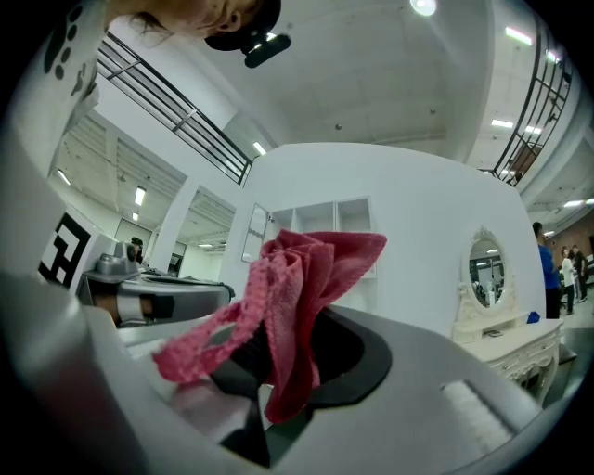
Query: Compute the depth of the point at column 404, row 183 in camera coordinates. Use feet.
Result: 3.7 ft
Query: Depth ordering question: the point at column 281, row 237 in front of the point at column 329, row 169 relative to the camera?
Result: yes
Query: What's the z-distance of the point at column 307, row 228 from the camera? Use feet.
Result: 4.7 ft
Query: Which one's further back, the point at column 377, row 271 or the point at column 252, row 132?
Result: the point at column 252, row 132
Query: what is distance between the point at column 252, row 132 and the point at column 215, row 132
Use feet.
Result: 4.3 ft
